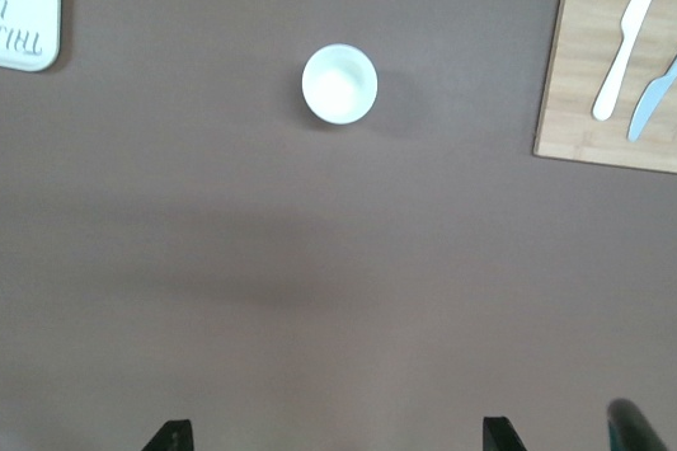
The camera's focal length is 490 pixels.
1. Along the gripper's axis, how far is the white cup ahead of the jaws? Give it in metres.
roughly 0.387 m
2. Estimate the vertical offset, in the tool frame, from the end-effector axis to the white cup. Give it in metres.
0.195 m up
